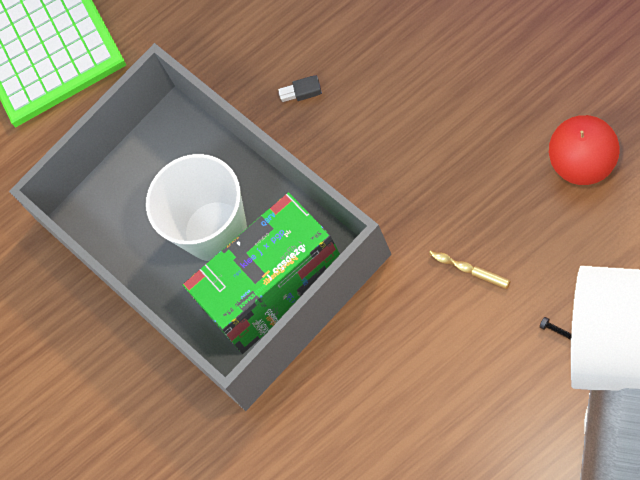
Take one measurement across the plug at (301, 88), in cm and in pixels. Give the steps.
Physical size: about 3.9 cm
Opposite edges: (280, 95), (319, 84)
Apparent size = sqrt((319 - 280)^2 + (95 - 84)^2) = 41 px
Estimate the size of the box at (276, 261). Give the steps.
Physical size: about 12.8 cm
Opposite edges: (212, 319), (319, 224)
Apparent size = sqrt((319 - 212)^2 + (319 - 224)^2) = 143 px
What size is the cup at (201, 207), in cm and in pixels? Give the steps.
Physical size: about 9.3 cm
Opposite edges: (163, 168), (233, 239)
Apparent size = sqrt((233 - 163)^2 + (239 - 168)^2) = 100 px
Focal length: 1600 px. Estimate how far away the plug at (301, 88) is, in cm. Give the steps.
Distance = focal length * physical size / apparent size = 1600 * 3.9 / 41 = 152.2 cm
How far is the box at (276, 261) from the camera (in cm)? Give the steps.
Distance = focal length * physical size / apparent size = 1600 * 12.8 / 143 = 143.2 cm
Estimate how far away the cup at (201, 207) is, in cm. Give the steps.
Distance = focal length * physical size / apparent size = 1600 * 9.3 / 100 = 148.8 cm
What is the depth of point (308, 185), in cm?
149.6
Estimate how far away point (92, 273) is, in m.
1.558
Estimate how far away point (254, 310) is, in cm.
144.1
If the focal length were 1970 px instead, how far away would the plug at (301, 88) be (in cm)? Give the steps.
Distance = focal length * physical size / apparent size = 1970 * 3.9 / 41 = 187.4 cm
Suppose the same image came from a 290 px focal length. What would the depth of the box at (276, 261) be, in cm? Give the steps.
Distance = focal length * physical size / apparent size = 290 * 12.8 / 143 = 26.0 cm
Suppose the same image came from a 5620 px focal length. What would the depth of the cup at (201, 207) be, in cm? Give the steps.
Distance = focal length * physical size / apparent size = 5620 * 9.3 / 100 = 522.7 cm
